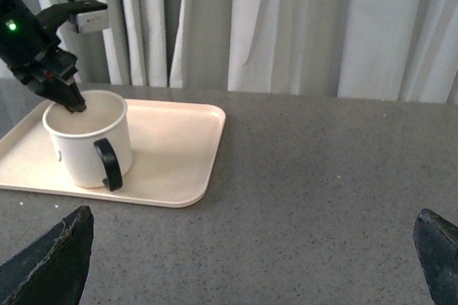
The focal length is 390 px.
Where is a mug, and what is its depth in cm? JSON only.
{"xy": [91, 141], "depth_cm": 43.0}
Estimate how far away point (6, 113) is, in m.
0.641
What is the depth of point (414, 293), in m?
0.351
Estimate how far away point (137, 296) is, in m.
0.351
